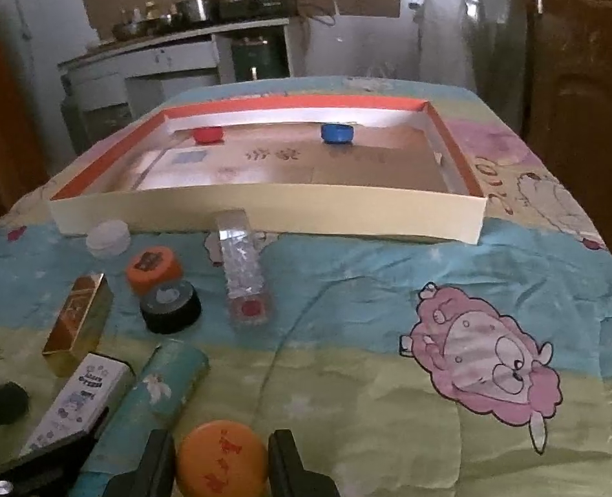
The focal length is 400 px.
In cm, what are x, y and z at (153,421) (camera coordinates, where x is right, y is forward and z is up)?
(-5.5, 12.9, -6.3)

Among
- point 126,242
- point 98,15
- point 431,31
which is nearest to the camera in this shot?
point 126,242

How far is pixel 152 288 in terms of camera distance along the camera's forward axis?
7.57 inches

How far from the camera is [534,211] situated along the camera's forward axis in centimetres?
27.2

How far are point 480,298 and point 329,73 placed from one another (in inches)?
82.02

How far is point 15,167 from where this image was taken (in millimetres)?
348

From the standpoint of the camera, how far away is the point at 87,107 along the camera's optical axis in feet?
6.08

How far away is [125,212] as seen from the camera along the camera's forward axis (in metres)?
0.25

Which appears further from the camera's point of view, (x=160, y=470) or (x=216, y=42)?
(x=216, y=42)

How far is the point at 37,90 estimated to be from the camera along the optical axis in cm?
224.3

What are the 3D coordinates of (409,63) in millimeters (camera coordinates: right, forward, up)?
(585, 1935, 1007)

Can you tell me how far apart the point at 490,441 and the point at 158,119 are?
43.8 cm

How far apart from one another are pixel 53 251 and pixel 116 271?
7.2 centimetres

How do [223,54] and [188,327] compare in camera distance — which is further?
[223,54]

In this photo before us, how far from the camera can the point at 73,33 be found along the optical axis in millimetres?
2027

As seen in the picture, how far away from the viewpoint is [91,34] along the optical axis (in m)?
2.03

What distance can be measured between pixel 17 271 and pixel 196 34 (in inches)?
65.68
